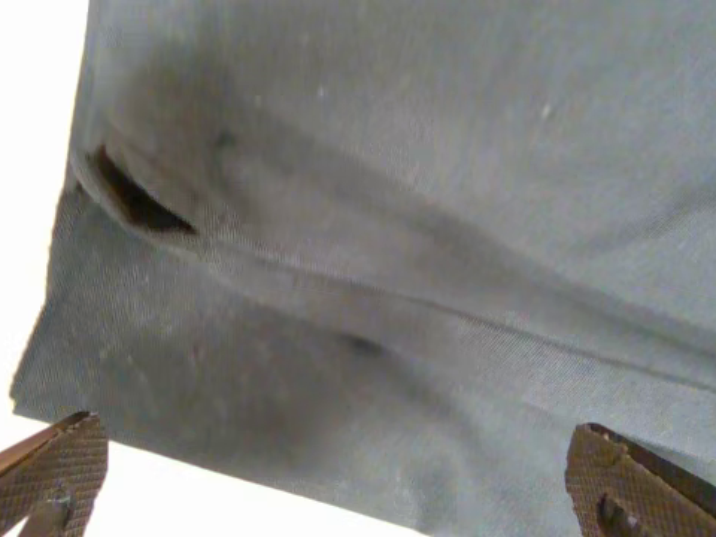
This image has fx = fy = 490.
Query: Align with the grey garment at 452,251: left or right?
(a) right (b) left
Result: a
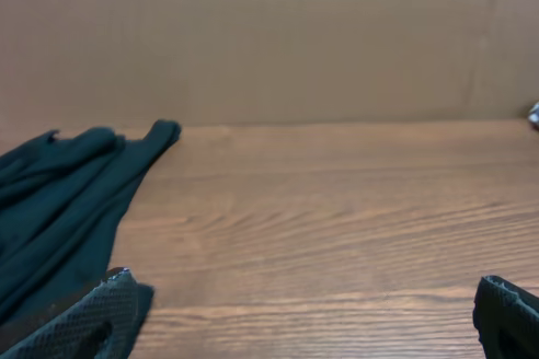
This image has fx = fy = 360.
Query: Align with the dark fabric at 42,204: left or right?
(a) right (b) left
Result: b
